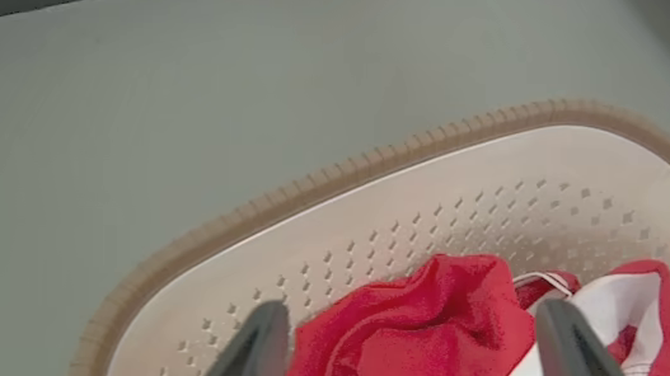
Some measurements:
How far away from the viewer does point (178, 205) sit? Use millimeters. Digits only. 380
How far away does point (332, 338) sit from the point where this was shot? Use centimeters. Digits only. 30.0
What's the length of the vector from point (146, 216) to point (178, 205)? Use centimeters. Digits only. 1.9
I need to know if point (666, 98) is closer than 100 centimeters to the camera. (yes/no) yes
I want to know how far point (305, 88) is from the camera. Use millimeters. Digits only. 447
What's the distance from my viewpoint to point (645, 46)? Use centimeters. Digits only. 51.7
